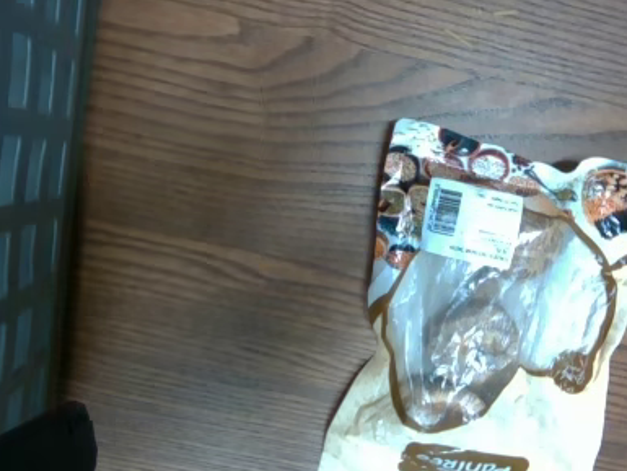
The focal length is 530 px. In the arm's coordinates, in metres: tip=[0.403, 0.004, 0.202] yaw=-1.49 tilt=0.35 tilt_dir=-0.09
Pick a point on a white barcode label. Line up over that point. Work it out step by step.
White barcode label: at (473, 214)
Spot straight below the gripper: (342, 265)
Gap right in the image: about 0.069 m
Gap up in the image: about 0.031 m
Image right, in the arm's axes = (cos(yaw), sin(yaw)) = (cos(-1.49), sin(-1.49)) = (0.081, -0.997)
Image up, in the arm's axes = (-sin(yaw), cos(yaw)) = (0.997, 0.081)
Move = gap right * image right + gap up * image up = 0.069 * (0.081, -0.997) + 0.031 * (0.997, 0.081) = (0.036, -0.066) m
Goal = tip + move = (0.403, 0.004) + (0.036, -0.066) = (0.439, -0.062) m
Distance to move = sqrt(0.036^2 + (-0.066)^2) = 0.075 m
Lined up before the move (within 0.02 m)? 0.075 >= 0.02, so no
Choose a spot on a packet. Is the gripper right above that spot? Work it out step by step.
Packet: at (513, 246)
Spot straight below the gripper: (342, 265)
Gap right in the image: about 0.090 m
Gap up in the image: about 0.014 m
Image right, in the arm's axes = (cos(yaw), sin(yaw)) = (cos(-1.49), sin(-1.49)) = (0.081, -0.997)
Image up, in the arm's axes = (-sin(yaw), cos(yaw)) = (0.997, 0.081)
Move = gap right * image right + gap up * image up = 0.090 * (0.081, -0.997) + 0.014 * (0.997, 0.081) = (0.021, -0.089) m
Goal = tip + move = (0.403, 0.004) + (0.021, -0.089) = (0.424, -0.085) m
Distance to move = sqrt(0.021^2 + (-0.089)^2) = 0.091 m
Lined up (within 0.02 m)? 0.091 >= 0.02, so no
